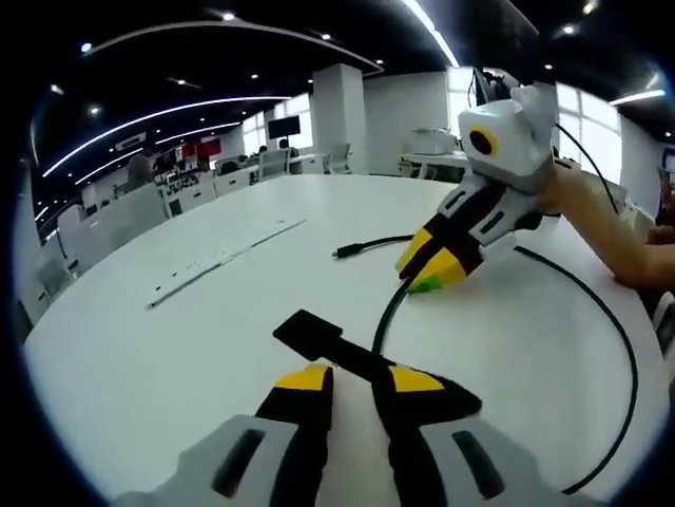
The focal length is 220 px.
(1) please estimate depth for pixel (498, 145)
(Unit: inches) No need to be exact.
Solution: Looks like 5 inches.
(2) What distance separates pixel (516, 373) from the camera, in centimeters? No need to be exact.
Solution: Somewhere near 10 centimeters.
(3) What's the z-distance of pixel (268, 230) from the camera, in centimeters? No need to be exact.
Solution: 35 centimeters.
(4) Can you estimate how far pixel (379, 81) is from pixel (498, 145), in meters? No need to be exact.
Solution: Looks like 5.88 meters.
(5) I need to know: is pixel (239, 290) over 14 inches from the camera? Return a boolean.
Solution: False
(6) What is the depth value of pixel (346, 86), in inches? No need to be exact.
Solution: 136 inches, roughly.
